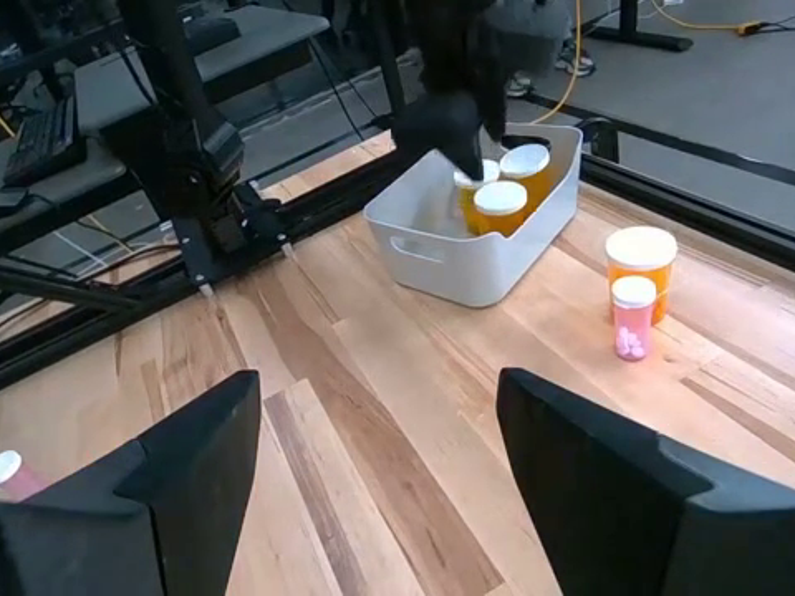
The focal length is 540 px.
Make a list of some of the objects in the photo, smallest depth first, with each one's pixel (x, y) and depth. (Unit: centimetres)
1. pink bottle: [633, 298], 35.9 cm
2. white plastic bin: [424, 242], 45.7 cm
3. black keyboard: [50, 143], 102.3 cm

